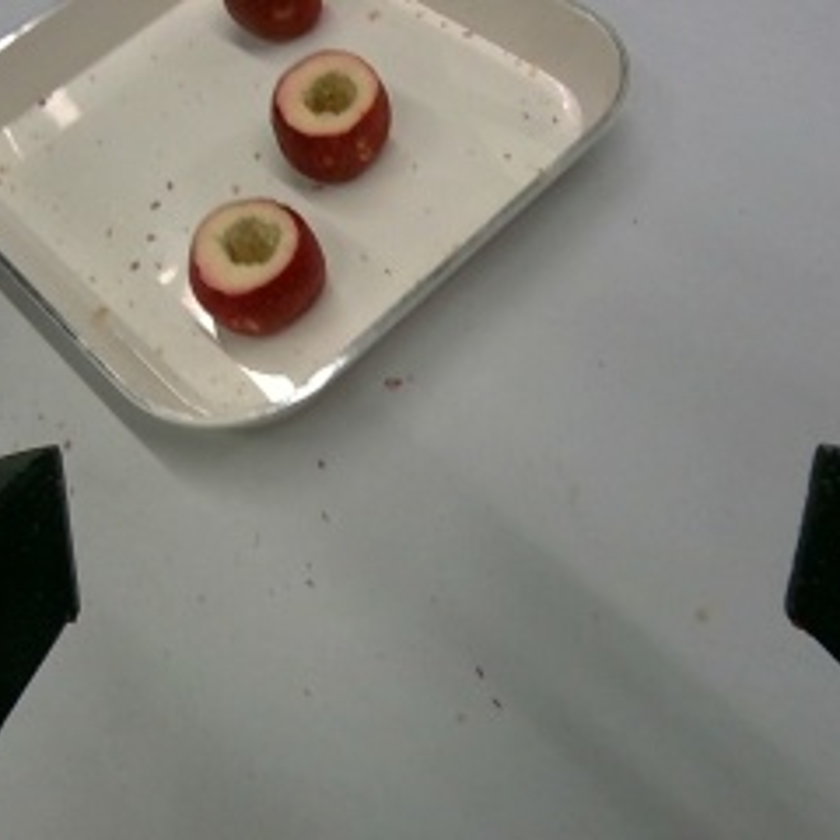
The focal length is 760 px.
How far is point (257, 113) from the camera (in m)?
0.21
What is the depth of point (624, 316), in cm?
17.6
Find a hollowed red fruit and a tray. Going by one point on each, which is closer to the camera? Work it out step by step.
Hollowed red fruit: pixel (253, 246), depth ≈ 17.4 cm
Tray: pixel (89, 134), depth ≈ 21.9 cm
Compare the depths: 17.4 < 21.9
Closer to the camera: hollowed red fruit
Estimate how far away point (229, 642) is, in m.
0.15
